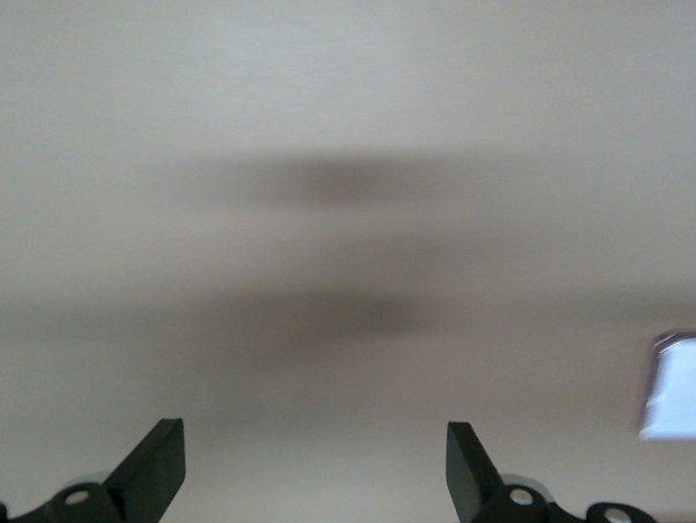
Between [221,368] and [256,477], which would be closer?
[221,368]

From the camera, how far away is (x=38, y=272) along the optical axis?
0.302 meters

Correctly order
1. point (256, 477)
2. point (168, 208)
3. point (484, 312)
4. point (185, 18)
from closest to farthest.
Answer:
point (185, 18)
point (168, 208)
point (484, 312)
point (256, 477)

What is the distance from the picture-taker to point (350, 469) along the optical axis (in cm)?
36.9

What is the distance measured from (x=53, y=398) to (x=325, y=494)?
0.230m

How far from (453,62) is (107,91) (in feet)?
0.684

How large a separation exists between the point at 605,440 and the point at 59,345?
1.435 feet

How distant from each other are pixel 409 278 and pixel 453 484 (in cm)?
18.4

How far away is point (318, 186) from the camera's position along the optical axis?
0.290 m

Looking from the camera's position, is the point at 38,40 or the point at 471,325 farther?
the point at 471,325

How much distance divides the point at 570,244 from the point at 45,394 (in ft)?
1.321

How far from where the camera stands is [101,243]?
29.7 cm

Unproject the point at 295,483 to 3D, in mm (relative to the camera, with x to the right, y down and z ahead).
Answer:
(-44, 186, 372)

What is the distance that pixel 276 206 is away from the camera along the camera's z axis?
0.293 m

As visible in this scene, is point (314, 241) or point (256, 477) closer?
point (314, 241)

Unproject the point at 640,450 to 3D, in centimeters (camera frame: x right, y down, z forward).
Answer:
(24.6, 15.8, 37.2)

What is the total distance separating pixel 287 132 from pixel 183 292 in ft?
0.436

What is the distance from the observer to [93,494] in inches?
4.12

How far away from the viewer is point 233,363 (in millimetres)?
332

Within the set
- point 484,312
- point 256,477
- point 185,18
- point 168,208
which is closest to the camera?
point 185,18

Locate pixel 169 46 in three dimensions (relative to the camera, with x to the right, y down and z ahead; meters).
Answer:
(-0.104, -0.125, 0.257)

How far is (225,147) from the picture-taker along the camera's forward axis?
10.97 inches

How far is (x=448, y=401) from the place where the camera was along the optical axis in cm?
35.1
